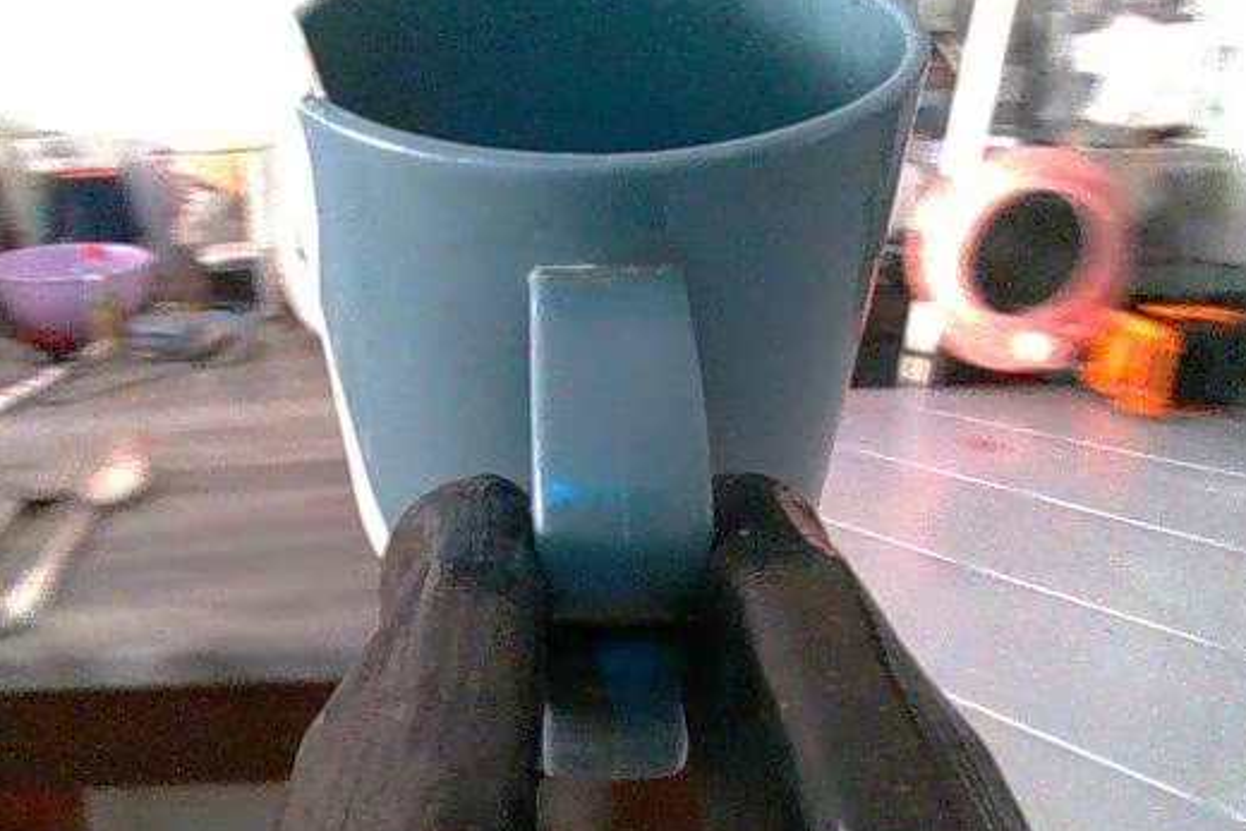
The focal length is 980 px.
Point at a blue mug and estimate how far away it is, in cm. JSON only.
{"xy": [607, 164], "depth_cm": 8.8}
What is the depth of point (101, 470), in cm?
53.8
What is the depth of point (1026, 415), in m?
0.661
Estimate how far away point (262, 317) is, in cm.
89.7
